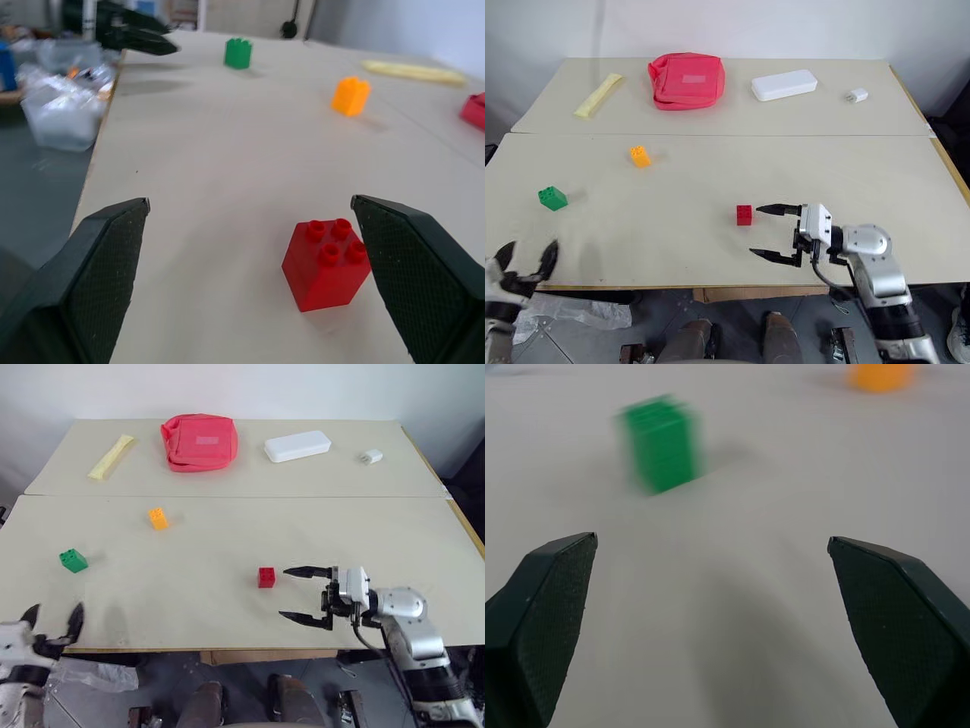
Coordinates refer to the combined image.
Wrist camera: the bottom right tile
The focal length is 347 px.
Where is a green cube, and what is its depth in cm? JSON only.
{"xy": [662, 444], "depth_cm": 17.5}
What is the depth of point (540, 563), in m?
0.07
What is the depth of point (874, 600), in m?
0.08
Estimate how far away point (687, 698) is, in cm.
9.9
